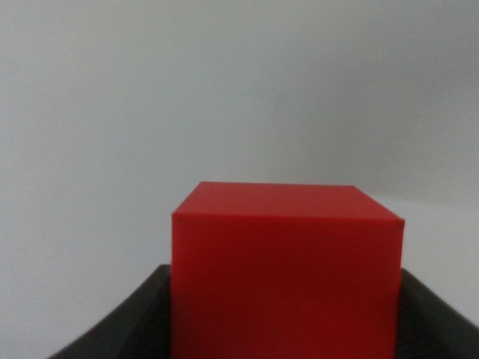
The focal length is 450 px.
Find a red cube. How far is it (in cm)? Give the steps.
Pixel: (287, 253)
Edge pixels: (172, 270), (399, 270)
Apparent span = 399 - 172 = 227 px
Physical span ≈ 4.9 cm
Distance from the camera = focal length * physical span / apparent span = 450 * 4.9 / 227 = 9.7 cm
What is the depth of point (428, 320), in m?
0.090
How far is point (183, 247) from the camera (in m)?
0.096
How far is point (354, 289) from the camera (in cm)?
9.7
